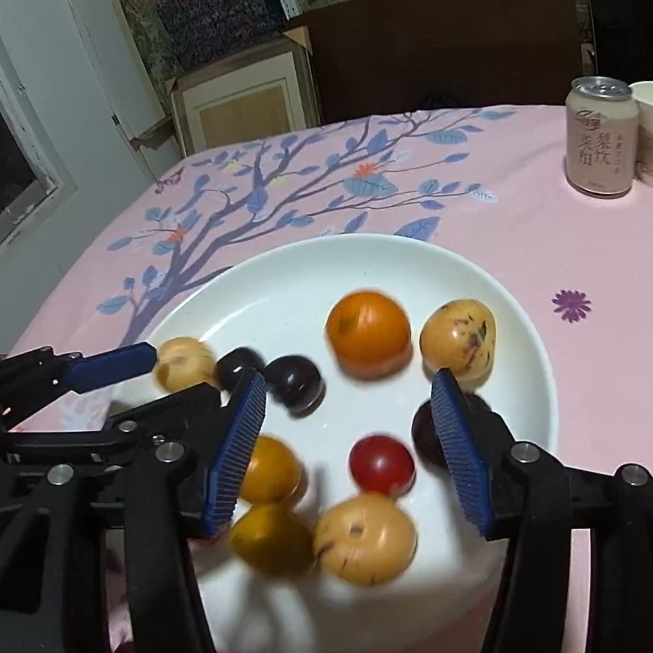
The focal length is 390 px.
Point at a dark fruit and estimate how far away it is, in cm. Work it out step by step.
Location: (296, 383)
Endpoints: (273, 360), (315, 402)
Span in the image = sqrt((315 - 273)^2 + (402 - 360)^2) = 59 px
True span ≈ 3.3 cm
Distance = focal length * true span / span in the image = 390 * 3.3 / 59 = 21.8 cm
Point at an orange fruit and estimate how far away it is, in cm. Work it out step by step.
Location: (366, 326)
Endpoints: (351, 294), (389, 375)
Span in the image = sqrt((389 - 351)^2 + (375 - 294)^2) = 89 px
True span ≈ 4.8 cm
Distance = focal length * true span / span in the image = 390 * 4.8 / 89 = 21.0 cm
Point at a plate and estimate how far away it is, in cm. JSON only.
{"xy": [271, 302], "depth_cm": 27.6}
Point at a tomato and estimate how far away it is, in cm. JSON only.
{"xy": [380, 463], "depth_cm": 15.4}
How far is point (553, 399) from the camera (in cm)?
14.8
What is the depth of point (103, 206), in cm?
123.3
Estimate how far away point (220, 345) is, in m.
0.262
